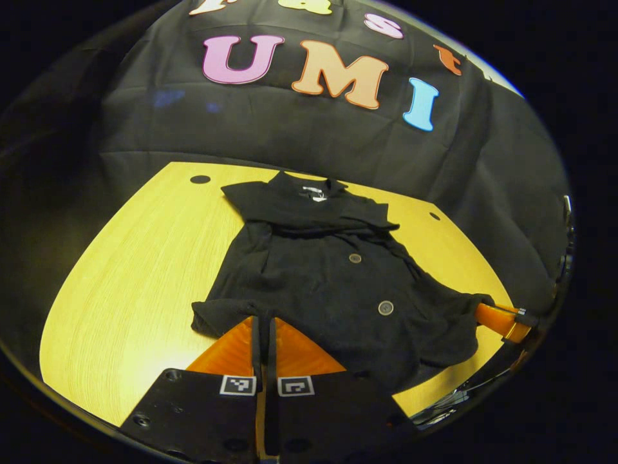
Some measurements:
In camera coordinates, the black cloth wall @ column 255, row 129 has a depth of 25.8 inches.
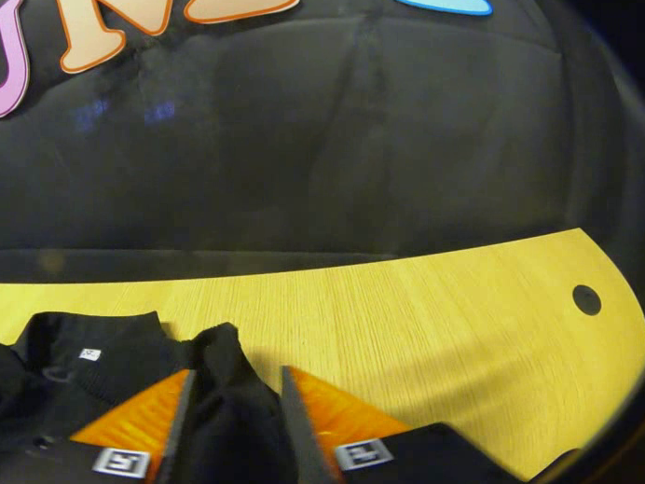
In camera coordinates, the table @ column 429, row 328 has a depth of 9.0 inches.
